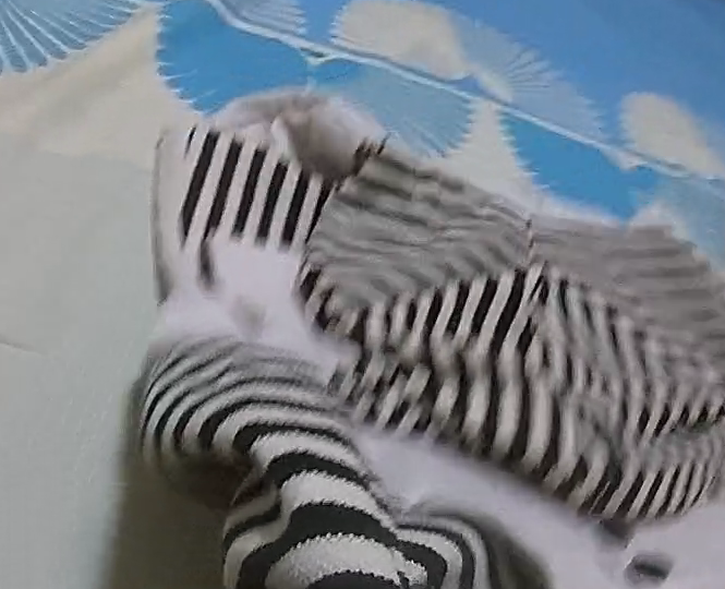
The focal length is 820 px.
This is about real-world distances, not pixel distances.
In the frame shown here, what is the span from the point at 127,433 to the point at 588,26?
80.7cm

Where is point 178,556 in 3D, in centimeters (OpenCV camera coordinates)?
(-8.2, 11.3, 33.8)

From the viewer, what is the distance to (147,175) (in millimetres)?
491

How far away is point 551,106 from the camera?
30.01 inches

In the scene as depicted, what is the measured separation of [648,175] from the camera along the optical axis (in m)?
0.757

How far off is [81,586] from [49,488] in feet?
0.160

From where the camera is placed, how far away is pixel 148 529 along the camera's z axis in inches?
13.45

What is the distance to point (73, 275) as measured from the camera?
16.62 inches

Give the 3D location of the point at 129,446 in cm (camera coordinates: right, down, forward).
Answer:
(-11.0, 6.9, 36.7)

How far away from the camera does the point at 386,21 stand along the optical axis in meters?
0.748

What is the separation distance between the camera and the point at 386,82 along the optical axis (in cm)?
67.1

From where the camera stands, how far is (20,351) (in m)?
0.378

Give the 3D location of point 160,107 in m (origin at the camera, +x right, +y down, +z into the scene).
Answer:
(-0.138, -0.131, 0.540)

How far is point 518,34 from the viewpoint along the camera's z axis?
848 mm
